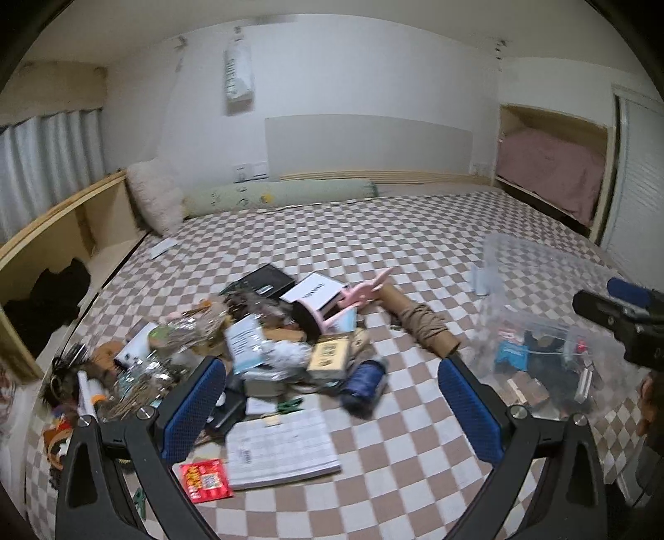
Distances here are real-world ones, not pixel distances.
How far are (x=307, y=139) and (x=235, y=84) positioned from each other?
43.8 cm

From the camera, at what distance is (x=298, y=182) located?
43.21 inches

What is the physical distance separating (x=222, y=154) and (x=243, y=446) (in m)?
1.160

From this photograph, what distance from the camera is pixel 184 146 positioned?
931 millimetres

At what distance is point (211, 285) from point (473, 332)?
2.061 feet

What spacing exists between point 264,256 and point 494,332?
0.635m

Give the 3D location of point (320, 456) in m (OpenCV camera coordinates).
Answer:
(-0.011, 0.218, 0.273)

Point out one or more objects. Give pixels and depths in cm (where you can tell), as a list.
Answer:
- cardboard tube (419, 320): 44.6 cm
- wooden shelf (62, 233)
- white notepad (282, 449): 28.5 cm
- clear plastic container (548, 328)
- checked bed cover (415, 233): 84.0 cm
- blue thread spool (365, 380)

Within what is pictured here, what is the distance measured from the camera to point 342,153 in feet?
3.687

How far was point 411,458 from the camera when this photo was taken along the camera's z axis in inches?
10.75

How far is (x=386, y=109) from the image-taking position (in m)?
1.021

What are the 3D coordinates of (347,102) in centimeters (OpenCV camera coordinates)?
(8.9, -85.3, 97.8)

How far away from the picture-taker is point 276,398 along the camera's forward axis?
356mm

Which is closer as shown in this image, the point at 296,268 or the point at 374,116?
the point at 296,268

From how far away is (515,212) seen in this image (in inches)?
39.77

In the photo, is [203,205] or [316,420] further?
[203,205]

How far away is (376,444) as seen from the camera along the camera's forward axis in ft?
0.979

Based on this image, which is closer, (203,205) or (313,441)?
(313,441)
